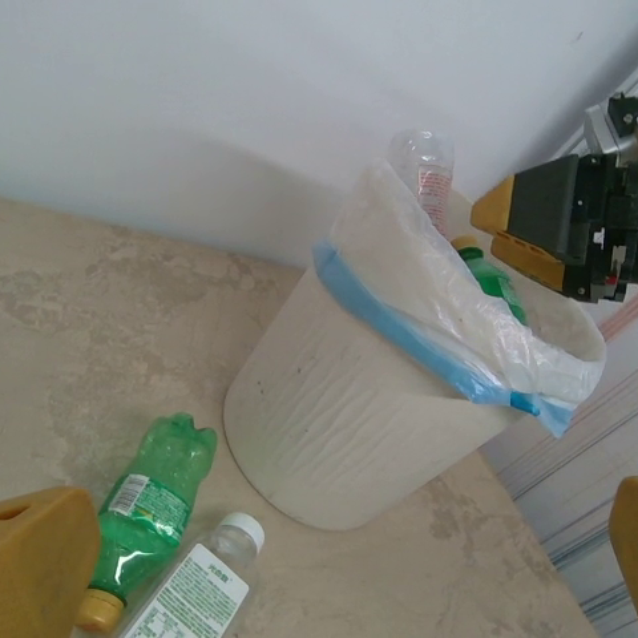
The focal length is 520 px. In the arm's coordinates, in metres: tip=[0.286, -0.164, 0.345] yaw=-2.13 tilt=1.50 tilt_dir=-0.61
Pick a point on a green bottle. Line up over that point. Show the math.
Green bottle: pixel (144, 515)
Spot straight below the gripper: below the picture
Offset right in the picture ~ 0.017 m
Offset up in the picture ~ 0.174 m
Picture right, in the arm's axes = (cos(yaw), sin(yaw)) = (cos(-2.13), sin(-2.13)) = (-0.531, -0.848)
Picture up, in the arm's axes = (-sin(yaw), cos(yaw)) = (0.848, -0.531)
Move = offset right * picture right + offset up * picture up = 0.017 * (-0.531, -0.848) + 0.174 * (0.848, -0.531) = (0.139, -0.107) m
New position = tip + move = (0.286, -0.164) + (0.139, -0.107) = (0.425, -0.271) m
Length of the move = sqrt(0.139**2 + (-0.107)**2) = 0.175 m
Lined up before the move (within 0.02 m)? 0.175 >= 0.02, so no
